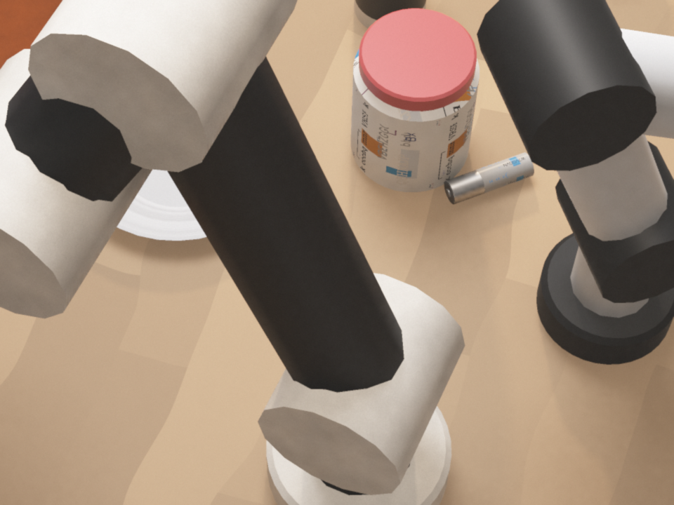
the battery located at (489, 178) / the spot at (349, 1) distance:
206 millimetres.
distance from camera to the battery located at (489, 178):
1176 millimetres.
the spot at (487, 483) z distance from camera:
1070 millimetres.
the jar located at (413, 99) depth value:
1093 millimetres.
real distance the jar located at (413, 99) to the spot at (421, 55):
37 millimetres.
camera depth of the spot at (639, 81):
838 millimetres.
